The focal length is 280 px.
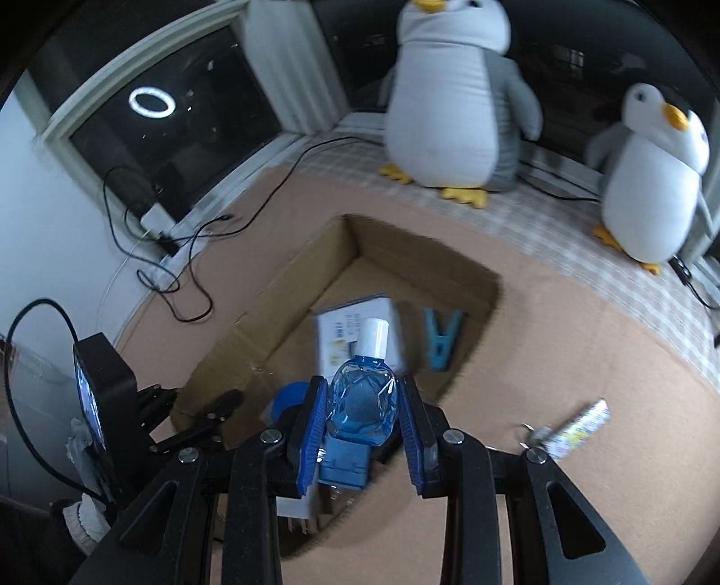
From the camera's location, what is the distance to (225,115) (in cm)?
40.2

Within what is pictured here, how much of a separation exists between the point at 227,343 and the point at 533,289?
29.1cm

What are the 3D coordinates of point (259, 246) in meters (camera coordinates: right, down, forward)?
(-0.144, -0.093, 0.367)

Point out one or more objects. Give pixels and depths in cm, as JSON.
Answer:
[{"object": "box", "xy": [288, 288], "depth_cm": 25.1}, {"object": "yellow-white tag", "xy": [572, 430], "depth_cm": 15.6}, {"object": "blue clothespin", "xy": [443, 338], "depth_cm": 21.5}, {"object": "white cap", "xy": [373, 339], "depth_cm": 12.0}]

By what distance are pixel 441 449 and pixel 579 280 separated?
261mm

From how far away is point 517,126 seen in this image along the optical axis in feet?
0.761

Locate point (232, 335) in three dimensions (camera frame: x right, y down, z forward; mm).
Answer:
(-114, 21, 226)

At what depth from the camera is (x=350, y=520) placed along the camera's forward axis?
0.181 meters

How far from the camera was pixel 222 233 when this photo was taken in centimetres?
41.5

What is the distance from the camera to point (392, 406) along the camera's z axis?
11.4cm

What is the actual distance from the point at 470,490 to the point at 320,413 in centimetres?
6.1

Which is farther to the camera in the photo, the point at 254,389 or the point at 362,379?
the point at 254,389

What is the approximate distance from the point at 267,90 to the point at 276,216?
1.059ft

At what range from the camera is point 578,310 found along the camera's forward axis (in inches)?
8.21

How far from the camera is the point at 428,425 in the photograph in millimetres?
84

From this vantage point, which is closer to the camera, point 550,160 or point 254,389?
point 254,389

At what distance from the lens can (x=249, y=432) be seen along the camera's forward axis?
23.5 cm

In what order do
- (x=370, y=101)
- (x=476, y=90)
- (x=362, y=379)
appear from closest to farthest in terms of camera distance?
(x=362, y=379)
(x=476, y=90)
(x=370, y=101)
